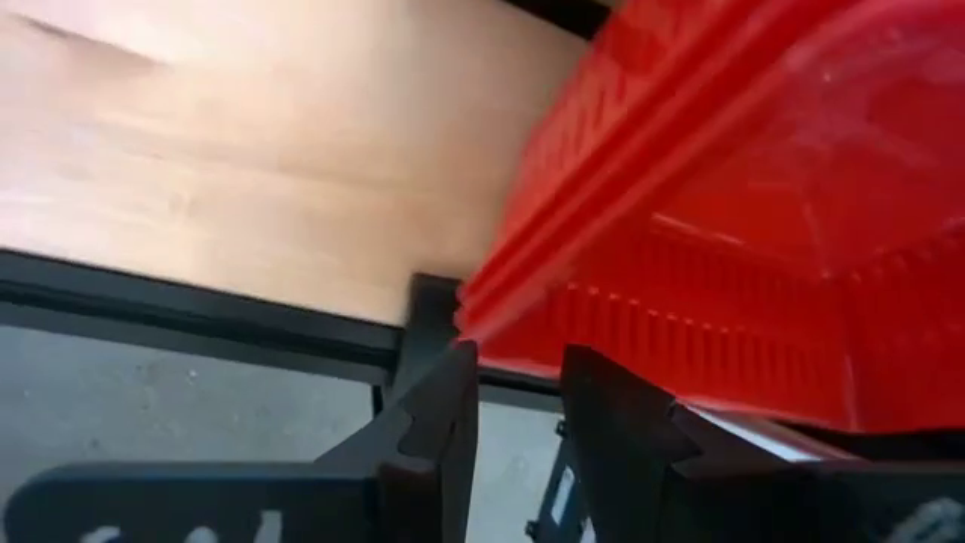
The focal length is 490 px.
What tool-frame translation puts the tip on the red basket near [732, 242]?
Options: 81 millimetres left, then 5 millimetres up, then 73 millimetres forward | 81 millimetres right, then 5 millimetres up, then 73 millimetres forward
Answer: 81 millimetres right, then 5 millimetres up, then 73 millimetres forward
